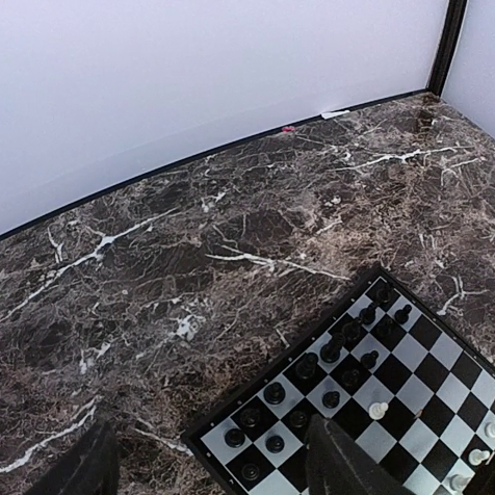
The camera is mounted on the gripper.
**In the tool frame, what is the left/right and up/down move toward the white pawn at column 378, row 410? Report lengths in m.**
0.154 right, 0.157 down

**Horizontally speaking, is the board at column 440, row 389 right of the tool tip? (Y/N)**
Y

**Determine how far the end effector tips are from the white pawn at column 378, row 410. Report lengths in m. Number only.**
0.256

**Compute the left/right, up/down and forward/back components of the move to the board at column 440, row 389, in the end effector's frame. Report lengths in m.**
0.229 right, 0.151 down, 0.139 forward

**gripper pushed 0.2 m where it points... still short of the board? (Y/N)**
N

